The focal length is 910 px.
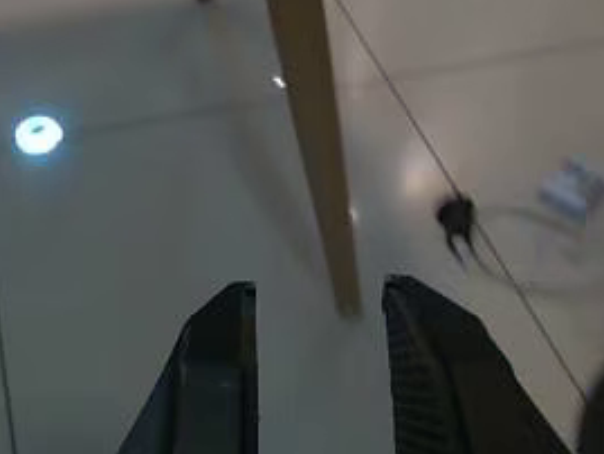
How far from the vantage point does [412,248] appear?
1050mm

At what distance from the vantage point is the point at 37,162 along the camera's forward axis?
1089 millimetres

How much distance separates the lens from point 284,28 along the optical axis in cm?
72.9

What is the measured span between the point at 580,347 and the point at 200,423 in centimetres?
94.8

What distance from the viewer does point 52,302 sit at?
0.960m

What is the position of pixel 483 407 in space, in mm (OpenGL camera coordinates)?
(17, -17, -87)

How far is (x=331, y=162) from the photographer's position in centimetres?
83.3

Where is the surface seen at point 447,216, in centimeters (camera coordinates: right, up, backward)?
(16.6, 1.2, -107.1)

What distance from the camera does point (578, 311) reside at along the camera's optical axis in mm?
1011

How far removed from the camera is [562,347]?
0.978 metres

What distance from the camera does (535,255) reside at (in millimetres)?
1060

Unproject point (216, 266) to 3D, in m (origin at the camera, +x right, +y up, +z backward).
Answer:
(-0.095, -0.044, -1.011)

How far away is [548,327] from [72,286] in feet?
1.666

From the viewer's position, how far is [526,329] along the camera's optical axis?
0.989 meters
